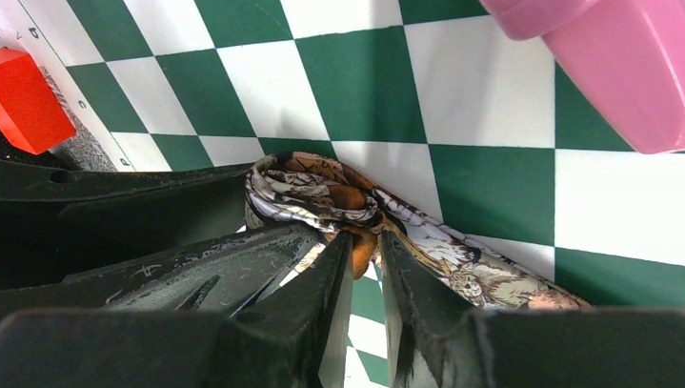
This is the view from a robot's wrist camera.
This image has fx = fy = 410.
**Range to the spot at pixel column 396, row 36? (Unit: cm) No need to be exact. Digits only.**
11

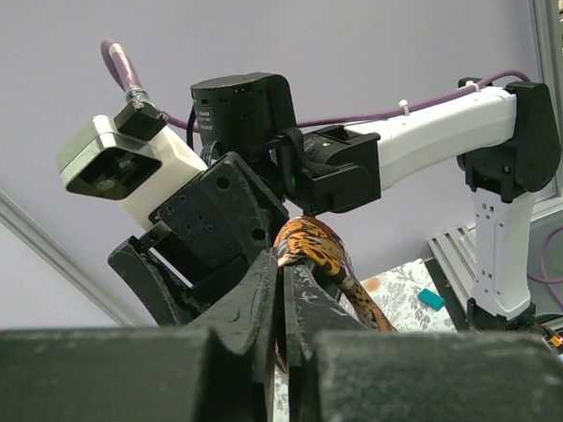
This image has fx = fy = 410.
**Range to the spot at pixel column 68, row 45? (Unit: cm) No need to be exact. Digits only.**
66

